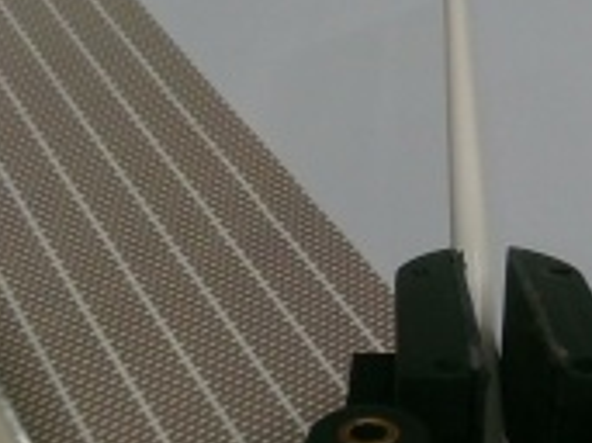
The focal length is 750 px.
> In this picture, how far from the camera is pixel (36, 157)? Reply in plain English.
8.7 in or so.
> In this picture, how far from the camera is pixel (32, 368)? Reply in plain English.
7.0 in or so.
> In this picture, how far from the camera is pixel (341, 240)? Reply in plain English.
7.8 in or so.
